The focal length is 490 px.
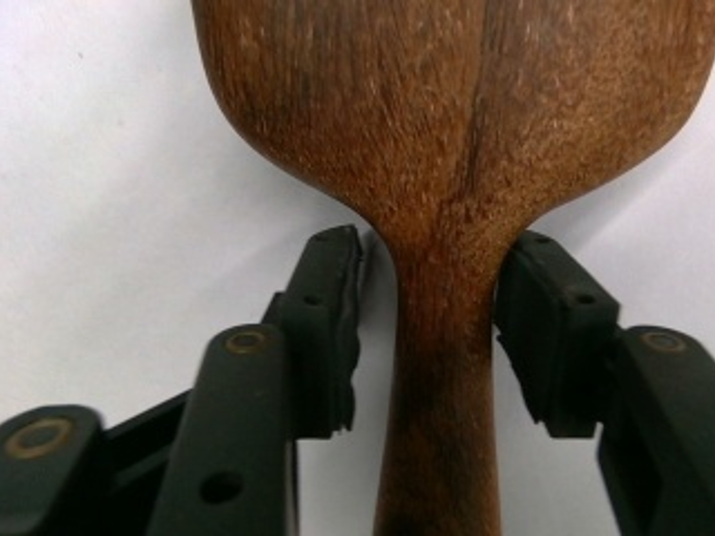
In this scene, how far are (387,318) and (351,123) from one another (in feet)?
0.165

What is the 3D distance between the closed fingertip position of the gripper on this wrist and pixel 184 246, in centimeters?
6.0

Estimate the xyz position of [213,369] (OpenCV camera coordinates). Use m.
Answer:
(-0.018, 0.013, 0.064)

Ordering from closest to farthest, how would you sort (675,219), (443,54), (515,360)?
1. (443,54)
2. (515,360)
3. (675,219)

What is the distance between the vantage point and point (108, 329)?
121mm

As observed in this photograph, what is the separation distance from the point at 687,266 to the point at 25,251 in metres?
0.154

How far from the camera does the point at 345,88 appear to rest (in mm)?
66

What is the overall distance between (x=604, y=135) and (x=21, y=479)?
79 mm

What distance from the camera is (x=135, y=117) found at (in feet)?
0.368

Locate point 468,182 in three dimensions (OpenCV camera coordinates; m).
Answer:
(0.016, -0.012, 0.068)

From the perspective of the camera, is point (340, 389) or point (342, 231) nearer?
point (340, 389)

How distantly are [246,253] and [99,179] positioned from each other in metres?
0.037

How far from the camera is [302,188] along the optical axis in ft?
0.365

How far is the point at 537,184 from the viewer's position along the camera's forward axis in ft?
0.222

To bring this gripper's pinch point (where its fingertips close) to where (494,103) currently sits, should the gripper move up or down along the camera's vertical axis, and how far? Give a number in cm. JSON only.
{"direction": "up", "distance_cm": 2.4}

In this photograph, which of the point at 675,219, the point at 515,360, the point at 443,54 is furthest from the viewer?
the point at 675,219

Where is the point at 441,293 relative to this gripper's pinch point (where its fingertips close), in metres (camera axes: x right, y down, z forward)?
(-0.006, 0.002, -0.035)

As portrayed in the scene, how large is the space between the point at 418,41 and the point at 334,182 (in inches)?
0.88

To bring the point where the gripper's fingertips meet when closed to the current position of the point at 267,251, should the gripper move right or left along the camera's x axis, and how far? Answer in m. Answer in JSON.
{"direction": "left", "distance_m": 0.040}

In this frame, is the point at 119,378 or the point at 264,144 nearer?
the point at 264,144

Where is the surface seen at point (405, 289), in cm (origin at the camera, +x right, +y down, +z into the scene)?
(0.8, 0.3, 7.7)

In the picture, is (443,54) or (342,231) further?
(342,231)

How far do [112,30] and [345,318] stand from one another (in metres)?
0.085

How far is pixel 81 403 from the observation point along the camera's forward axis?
0.409 feet

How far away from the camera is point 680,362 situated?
6.1 centimetres

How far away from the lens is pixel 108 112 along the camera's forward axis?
113mm

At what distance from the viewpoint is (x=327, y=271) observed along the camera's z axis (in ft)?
0.267
